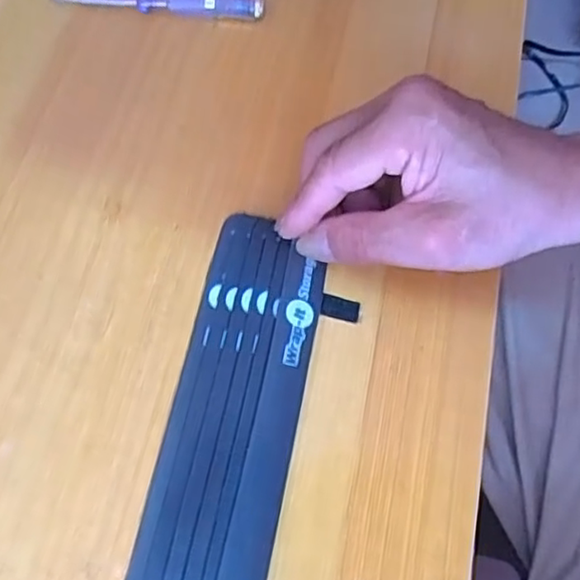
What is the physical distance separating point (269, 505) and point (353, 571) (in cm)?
4.0

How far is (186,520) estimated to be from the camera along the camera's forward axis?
26.3 cm

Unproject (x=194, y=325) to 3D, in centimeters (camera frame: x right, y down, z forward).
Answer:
(-4.4, 1.6, 29.1)

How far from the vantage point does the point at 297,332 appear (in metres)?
0.289

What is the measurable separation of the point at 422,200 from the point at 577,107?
0.857 meters

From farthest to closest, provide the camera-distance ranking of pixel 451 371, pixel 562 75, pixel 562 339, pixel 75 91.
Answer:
pixel 562 75, pixel 562 339, pixel 75 91, pixel 451 371

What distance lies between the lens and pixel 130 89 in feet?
1.113

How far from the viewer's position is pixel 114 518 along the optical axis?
260 mm

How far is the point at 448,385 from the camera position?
0.946ft

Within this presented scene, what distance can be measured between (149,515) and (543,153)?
0.703 ft

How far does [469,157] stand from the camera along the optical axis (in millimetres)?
251

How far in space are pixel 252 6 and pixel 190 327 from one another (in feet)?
0.616

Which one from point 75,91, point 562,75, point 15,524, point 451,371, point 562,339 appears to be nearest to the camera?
point 15,524

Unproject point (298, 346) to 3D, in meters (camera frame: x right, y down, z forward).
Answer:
(0.003, 0.024, 0.288)

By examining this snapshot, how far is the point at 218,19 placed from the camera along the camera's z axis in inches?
13.89

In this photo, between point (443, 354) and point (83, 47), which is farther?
point (83, 47)

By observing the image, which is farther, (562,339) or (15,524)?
(562,339)

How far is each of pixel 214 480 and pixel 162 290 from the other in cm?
8.7

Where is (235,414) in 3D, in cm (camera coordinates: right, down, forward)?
(-2.4, 5.3, 27.8)

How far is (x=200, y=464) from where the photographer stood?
271 mm

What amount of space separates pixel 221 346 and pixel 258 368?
0.75 inches

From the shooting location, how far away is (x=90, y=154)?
32.3cm

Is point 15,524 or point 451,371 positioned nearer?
point 15,524
